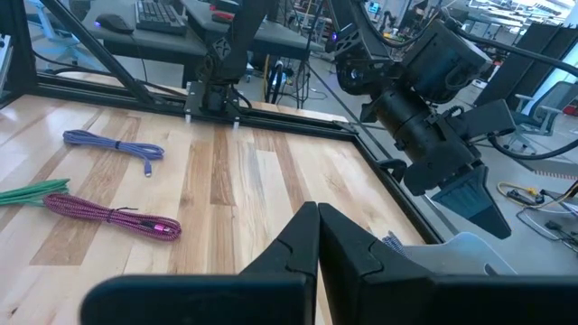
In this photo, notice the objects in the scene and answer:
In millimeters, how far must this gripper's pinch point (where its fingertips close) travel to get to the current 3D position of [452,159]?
236

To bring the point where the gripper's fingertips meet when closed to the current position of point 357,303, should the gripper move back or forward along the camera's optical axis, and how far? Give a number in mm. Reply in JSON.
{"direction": "back", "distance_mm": 47}

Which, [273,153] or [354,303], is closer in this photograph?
[354,303]

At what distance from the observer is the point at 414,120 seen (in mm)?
320

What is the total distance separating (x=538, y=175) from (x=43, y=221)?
14.174ft

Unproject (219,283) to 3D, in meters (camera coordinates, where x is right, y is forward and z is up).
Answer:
(-0.008, 0.035, -0.014)

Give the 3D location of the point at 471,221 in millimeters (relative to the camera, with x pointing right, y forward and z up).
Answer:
(186, 297, -59)

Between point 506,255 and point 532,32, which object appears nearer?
point 506,255

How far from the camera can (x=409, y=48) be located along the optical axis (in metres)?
0.32

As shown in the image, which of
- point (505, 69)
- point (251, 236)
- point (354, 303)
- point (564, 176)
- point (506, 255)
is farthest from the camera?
point (505, 69)

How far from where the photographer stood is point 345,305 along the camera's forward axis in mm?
71

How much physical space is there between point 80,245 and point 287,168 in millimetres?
342

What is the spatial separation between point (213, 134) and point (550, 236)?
286.0 cm

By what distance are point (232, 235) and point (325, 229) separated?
324mm

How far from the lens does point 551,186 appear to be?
3125mm

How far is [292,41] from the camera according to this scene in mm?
1031

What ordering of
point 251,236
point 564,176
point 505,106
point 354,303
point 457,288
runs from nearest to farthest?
point 457,288
point 354,303
point 505,106
point 251,236
point 564,176

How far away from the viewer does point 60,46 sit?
253.0 cm

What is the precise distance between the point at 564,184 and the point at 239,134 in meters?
4.15

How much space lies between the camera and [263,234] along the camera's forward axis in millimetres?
404

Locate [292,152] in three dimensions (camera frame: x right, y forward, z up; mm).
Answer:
(7, 620, 24)

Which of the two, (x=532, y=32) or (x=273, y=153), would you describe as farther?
(x=532, y=32)

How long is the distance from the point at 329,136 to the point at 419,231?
0.32 m

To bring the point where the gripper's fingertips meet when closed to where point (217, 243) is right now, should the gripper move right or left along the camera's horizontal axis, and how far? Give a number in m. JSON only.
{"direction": "left", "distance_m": 0.101}

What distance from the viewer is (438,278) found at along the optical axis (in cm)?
3.6

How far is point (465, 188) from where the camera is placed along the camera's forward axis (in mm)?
291

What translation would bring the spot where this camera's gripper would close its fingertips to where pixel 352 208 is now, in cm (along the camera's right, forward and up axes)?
(9.9, 39.6, -6.0)
